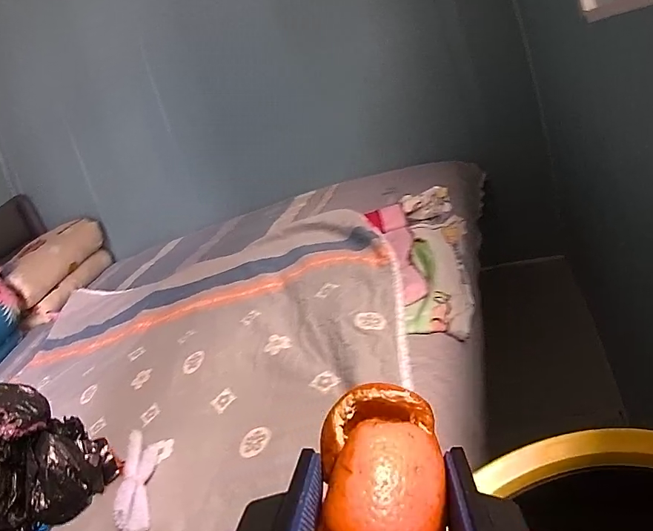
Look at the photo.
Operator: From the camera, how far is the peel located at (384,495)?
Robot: 0.091 m.
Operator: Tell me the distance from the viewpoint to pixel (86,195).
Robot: 2.184 m.
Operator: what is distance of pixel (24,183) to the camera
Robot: 2.274 m.
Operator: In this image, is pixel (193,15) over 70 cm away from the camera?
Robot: Yep.
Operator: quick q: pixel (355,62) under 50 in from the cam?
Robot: Nope.
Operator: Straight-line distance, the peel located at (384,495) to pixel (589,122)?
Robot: 1.030 m.
